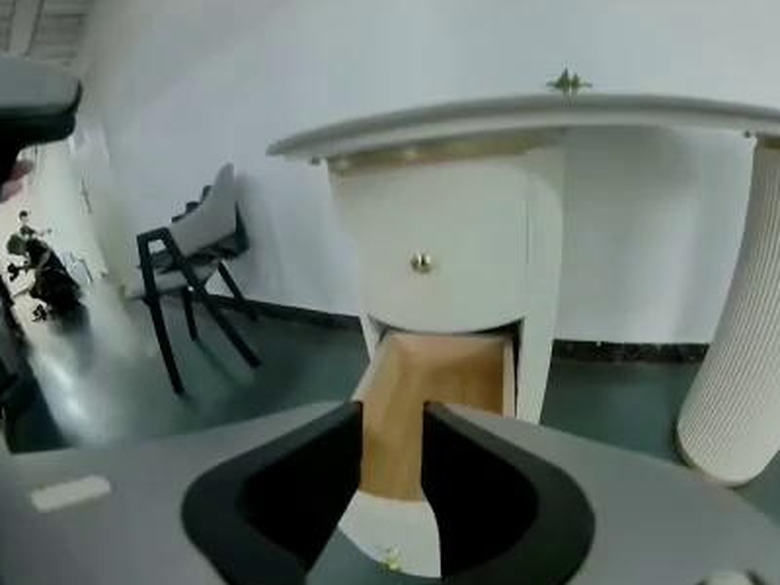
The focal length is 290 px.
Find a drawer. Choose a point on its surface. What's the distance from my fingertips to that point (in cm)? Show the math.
Where the fingertips would meet: at (378, 399), depth ≈ 10.7 cm
Drawer: at (439, 233), depth ≈ 34.1 cm
Forward = object depth - fingertip depth = 34.1 - 10.7 = 23.4 cm
Right of the fingertips ≈ 5.8 cm
Down from the fingertips ≈ -8.6 cm
Straight-line distance = sqrt(forward^2 + right^2 + down^2) = sqrt(23.4^2 + 5.8^2 + (-8.6)^2) = 25.6 cm
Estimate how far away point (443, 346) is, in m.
0.51
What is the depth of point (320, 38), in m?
0.79
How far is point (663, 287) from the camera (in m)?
0.67
